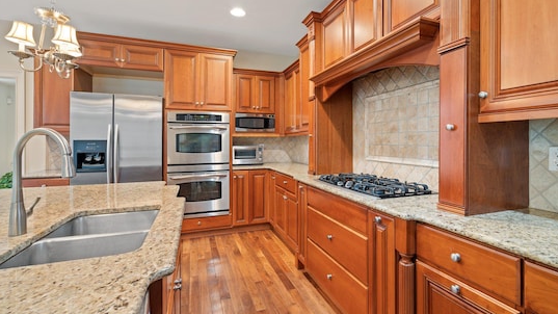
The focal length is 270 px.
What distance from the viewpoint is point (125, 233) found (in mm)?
1216

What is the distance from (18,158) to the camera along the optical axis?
103cm

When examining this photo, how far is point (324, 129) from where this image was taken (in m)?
2.72

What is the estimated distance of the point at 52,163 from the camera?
3.69m

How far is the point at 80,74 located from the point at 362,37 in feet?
11.4

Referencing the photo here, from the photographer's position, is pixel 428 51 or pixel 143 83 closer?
pixel 428 51

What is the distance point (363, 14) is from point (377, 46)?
1.52 ft

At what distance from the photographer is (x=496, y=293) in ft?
3.04

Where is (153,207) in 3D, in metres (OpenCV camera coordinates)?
(-0.64, 0.26, 1.46)

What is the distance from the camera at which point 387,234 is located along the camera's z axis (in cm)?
141

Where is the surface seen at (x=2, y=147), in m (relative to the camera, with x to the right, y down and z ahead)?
(-4.07, -0.15, 4.36)

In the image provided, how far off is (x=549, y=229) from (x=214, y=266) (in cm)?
262

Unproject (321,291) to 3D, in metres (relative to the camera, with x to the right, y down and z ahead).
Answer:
(0.37, 1.13, 2.29)

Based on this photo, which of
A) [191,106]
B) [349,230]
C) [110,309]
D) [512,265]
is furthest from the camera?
[191,106]

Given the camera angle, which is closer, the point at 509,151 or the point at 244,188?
the point at 509,151

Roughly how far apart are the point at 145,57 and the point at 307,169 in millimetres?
2475

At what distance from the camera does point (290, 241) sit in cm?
309

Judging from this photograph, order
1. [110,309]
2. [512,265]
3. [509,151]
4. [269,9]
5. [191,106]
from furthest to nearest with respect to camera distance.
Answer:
[191,106] → [269,9] → [509,151] → [512,265] → [110,309]

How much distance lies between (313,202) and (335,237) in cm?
43

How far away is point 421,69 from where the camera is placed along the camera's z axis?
191cm

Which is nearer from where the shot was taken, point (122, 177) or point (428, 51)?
point (428, 51)

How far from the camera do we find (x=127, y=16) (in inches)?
126

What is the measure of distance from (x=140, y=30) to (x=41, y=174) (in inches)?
80.4
